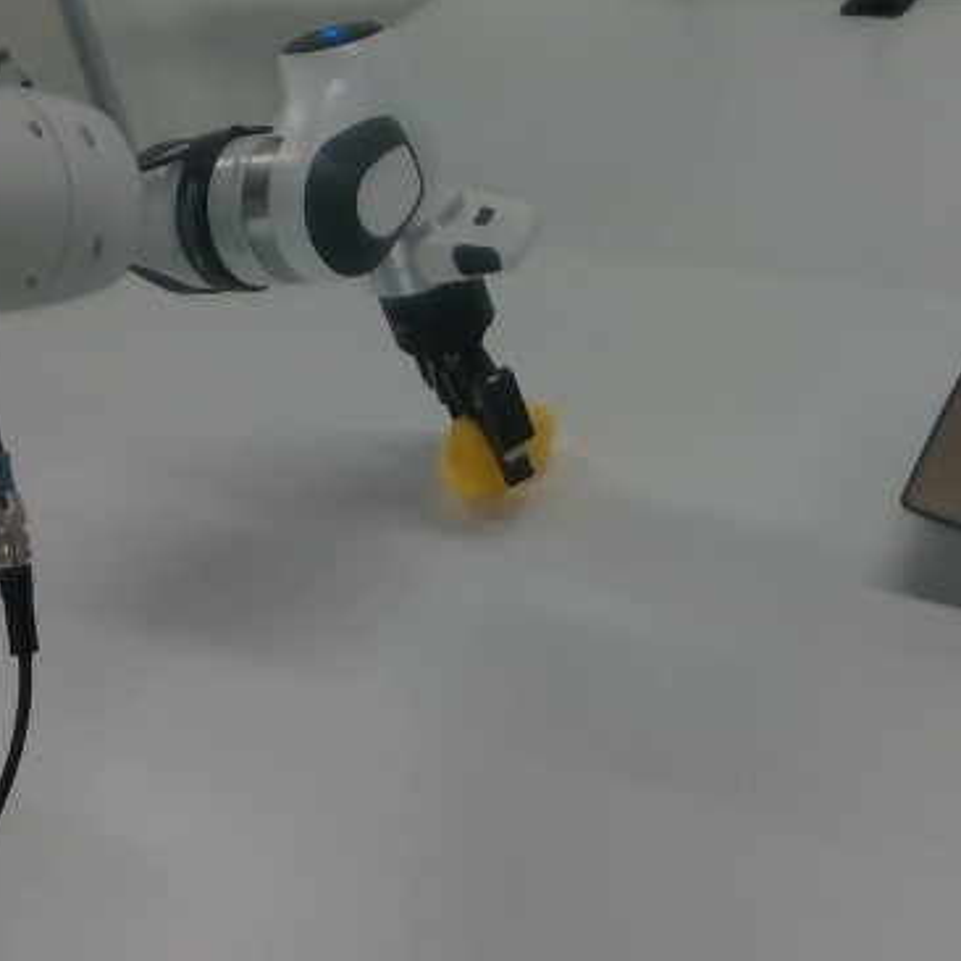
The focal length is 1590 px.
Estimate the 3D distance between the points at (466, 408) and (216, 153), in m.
0.263
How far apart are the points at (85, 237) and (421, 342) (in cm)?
37.7
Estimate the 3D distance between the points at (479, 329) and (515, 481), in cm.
12.0
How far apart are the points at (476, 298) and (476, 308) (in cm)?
0.7
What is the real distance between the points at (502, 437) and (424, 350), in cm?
8.1
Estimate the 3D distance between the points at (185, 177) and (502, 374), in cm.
25.5
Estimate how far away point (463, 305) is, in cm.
109.6
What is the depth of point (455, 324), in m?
1.096
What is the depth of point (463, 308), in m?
1.096
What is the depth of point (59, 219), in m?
0.737
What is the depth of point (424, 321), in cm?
109.0
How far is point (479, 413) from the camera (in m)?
1.129
